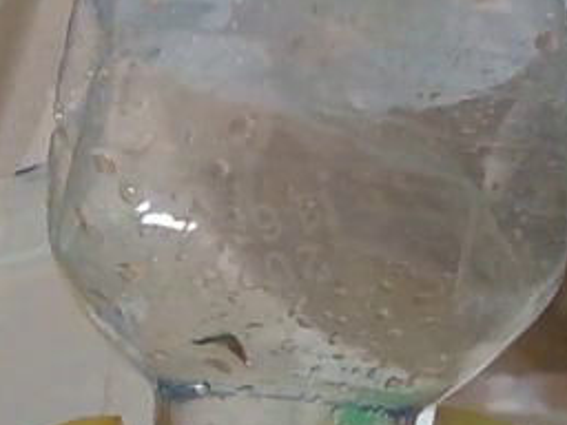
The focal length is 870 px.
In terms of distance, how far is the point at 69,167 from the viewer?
8.4cm

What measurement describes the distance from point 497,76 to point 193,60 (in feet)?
0.094

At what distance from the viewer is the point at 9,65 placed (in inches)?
30.00

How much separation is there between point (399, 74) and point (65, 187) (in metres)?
0.034

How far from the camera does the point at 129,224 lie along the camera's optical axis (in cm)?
7.7

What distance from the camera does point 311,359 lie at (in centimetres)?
7.4

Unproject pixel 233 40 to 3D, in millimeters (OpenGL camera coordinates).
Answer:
(-4, 15, -77)

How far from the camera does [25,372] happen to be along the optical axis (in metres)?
0.638

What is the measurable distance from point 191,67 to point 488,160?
0.093 feet

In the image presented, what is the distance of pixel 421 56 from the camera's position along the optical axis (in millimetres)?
79

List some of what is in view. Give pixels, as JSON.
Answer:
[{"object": "clear blue-labelled bottle", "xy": [320, 67]}]

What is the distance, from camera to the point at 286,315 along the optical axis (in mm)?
74

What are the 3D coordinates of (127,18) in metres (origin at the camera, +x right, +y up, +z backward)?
(-0.015, 0.019, -0.083)

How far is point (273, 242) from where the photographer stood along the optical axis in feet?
0.242

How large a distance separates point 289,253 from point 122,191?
0.016 metres
